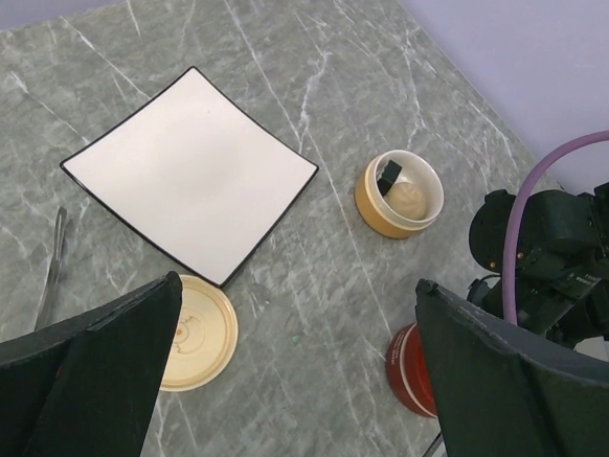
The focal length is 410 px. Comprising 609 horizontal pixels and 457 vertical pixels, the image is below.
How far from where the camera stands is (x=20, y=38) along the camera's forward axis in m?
0.50

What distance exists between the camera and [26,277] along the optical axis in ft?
1.32

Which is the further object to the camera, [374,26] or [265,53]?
[374,26]

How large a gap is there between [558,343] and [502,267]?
1.343 ft

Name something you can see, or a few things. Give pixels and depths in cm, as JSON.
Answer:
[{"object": "tan lunch box bowl", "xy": [399, 193], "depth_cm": 55.1}]

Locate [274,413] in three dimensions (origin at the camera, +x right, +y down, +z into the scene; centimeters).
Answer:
(-3.2, 19.7, 43.0)

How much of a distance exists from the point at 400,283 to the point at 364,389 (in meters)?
0.15

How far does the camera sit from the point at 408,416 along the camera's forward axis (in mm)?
478

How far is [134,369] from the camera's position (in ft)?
0.37

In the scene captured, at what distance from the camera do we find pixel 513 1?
2.313 ft

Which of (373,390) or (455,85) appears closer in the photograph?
(373,390)

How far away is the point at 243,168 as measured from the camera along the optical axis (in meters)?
0.52

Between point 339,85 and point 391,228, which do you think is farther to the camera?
point 339,85

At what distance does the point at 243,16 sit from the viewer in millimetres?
638

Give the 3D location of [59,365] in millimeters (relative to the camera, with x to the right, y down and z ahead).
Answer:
(-48, 27, 80)

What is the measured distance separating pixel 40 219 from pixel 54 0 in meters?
0.29

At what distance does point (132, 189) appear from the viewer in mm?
457

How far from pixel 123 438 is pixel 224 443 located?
1.111 feet
